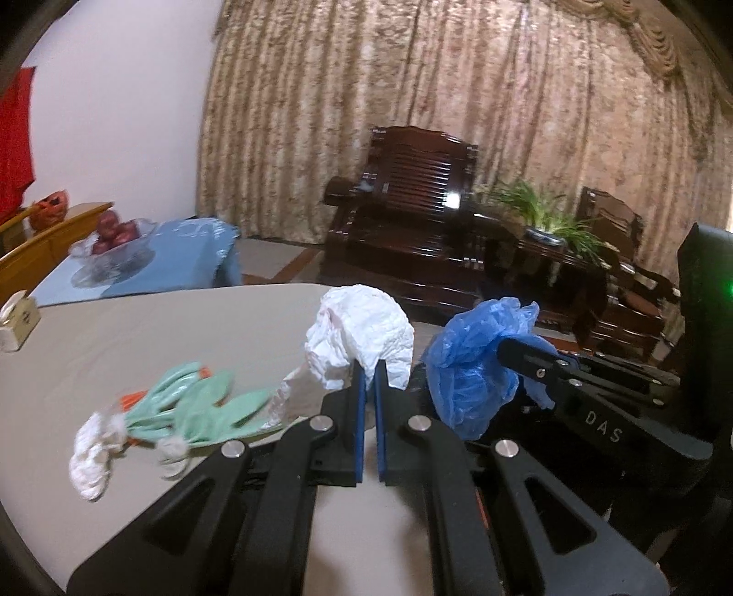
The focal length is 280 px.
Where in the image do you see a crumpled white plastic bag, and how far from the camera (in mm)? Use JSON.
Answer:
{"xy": [362, 339], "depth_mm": 117}

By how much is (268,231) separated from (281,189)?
0.384 metres

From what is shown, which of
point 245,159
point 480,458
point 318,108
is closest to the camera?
point 480,458

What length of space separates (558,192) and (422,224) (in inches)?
43.52

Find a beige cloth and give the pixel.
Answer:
(114, 330)

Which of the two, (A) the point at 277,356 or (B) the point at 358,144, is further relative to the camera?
(B) the point at 358,144

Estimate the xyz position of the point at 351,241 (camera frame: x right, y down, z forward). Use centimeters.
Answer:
(-8.4, -28.0, 130.3)

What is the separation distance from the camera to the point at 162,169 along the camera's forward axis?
1557 millimetres

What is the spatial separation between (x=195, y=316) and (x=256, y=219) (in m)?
2.007

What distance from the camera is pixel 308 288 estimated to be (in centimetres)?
53.9

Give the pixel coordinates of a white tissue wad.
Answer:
(91, 463)

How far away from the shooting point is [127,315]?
0.365m

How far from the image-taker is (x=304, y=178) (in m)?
1.997

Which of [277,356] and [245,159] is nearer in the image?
[277,356]

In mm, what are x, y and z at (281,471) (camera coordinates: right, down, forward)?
(-22, 42, 58)

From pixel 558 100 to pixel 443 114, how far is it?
3.055ft

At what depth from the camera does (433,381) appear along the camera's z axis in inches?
7.08

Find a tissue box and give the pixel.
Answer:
[15, 321]

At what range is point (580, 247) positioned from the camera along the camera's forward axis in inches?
53.06

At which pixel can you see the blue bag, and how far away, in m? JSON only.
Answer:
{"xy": [476, 362], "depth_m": 0.168}

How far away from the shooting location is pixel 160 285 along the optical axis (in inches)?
18.39

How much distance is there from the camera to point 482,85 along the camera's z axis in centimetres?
143.7
